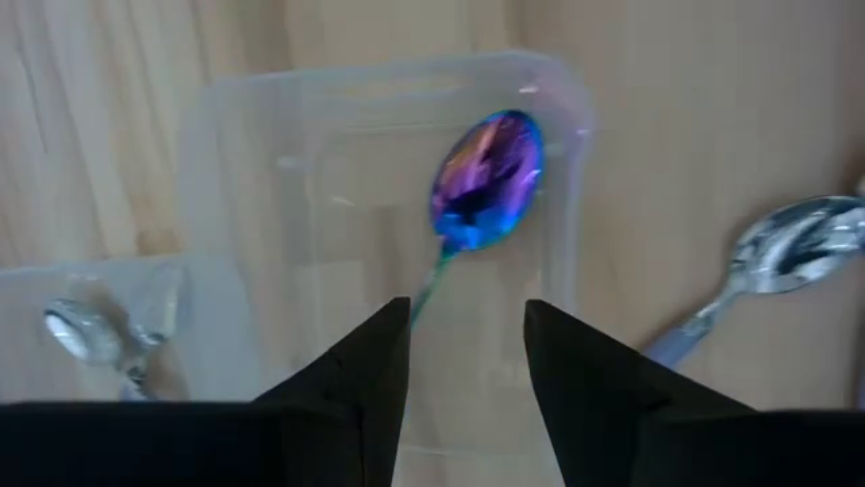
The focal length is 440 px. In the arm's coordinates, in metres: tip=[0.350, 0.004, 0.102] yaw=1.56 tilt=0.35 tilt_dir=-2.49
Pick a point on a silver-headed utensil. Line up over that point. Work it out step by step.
Silver-headed utensil: at (87, 336)
Going straight down, the gripper lands at: (504, 270)
Gap right in the image: about -0.242 m
Gap up in the image: about -0.044 m
Image right, in the arm's axes = (cos(yaw), sin(yaw)) = (cos(1.56), sin(1.56)) = (0.011, 1.000)
Image up, in the arm's axes = (-sin(yaw), cos(yaw)) = (-1.000, 0.011)
Move = gap right * image right + gap up * image up = -0.242 * (0.011, 1.000) + (-0.044) * (-1.000, 0.011) = (0.041, -0.242) m
New position = tip + move = (0.350, 0.004) + (0.041, -0.242) = (0.391, -0.238) m
Length of the move = sqrt(0.041^2 + (-0.242)^2) = 0.245 m
Already lined up (within 0.02 m)? 0.245 >= 0.02, so no
